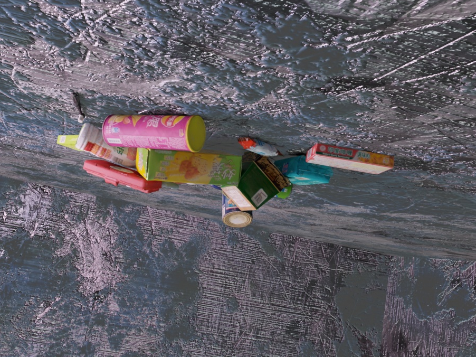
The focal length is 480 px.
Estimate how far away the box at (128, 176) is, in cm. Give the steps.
Edges: (83, 164), (159, 189)
Physical size ≈ 19.6 cm
Size in the image = √((159 - 83)² + (189 - 164)²) = 80 px
Distance = focal length · physical size / size in the image = 480 · 19.6 / 80 = 117.6 cm
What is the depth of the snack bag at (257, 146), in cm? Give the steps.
Edges: (237, 139), (281, 154)
Physical size ≈ 9.9 cm
Size in the image = √((281 - 237)² + (154 - 139)²) = 46 px
Distance = focal length · physical size / size in the image = 480 · 9.9 / 46 = 103.3 cm
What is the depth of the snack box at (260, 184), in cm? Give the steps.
Edges: (245, 152), (282, 191)
Physical size ≈ 12.4 cm
Size in the image = √((282 - 245)² + (191 - 152)²) = 54 px
Distance = focal length · physical size / size in the image = 480 · 12.4 / 54 = 110.2 cm
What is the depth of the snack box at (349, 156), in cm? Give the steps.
Edges: (307, 152), (393, 166)
Physical size ≈ 18.0 cm
Size in the image = √((393 - 307)² + (166 - 152)²) = 87 px
Distance = focal length · physical size / size in the image = 480 · 18.0 / 87 = 99.3 cm
